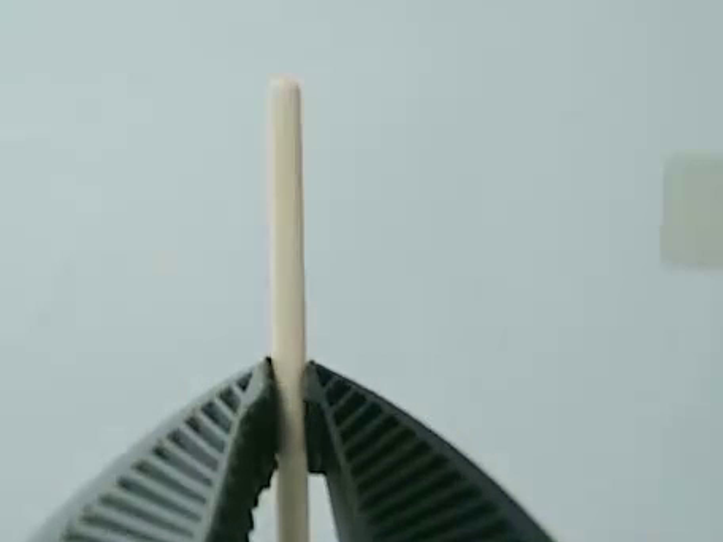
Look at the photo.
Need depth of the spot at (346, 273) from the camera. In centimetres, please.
36.1 centimetres, roughly.

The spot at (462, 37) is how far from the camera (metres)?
0.358 metres.

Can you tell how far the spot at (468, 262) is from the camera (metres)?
It's about 0.364 metres away.

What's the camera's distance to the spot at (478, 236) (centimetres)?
The depth is 36.4 centimetres.

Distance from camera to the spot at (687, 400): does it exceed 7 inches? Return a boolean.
True

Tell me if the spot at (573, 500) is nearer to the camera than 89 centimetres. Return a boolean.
True

